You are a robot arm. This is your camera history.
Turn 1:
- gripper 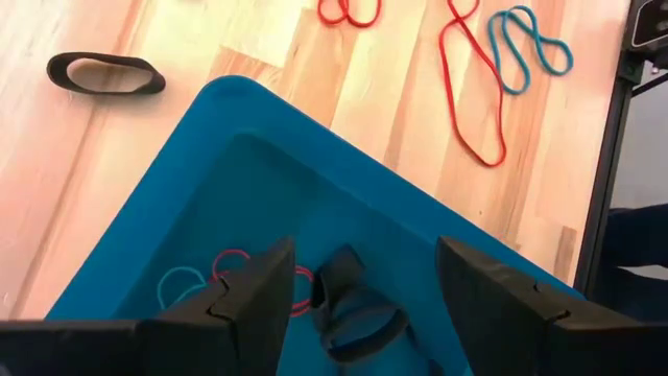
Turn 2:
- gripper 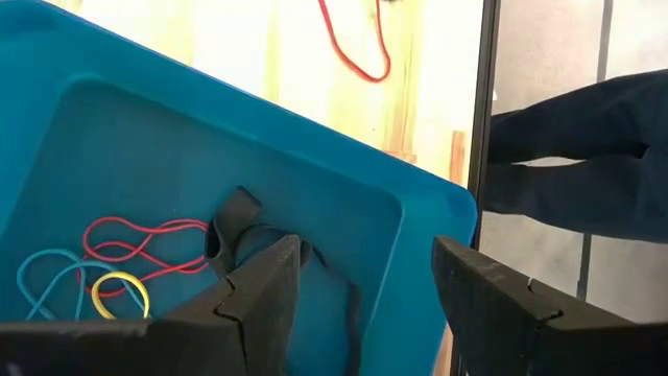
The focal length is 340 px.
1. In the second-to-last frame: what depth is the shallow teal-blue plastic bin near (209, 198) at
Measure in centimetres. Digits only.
21.6
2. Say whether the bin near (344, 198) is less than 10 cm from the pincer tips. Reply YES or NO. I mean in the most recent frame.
NO
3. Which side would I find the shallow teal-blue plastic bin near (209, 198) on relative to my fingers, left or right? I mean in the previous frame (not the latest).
left
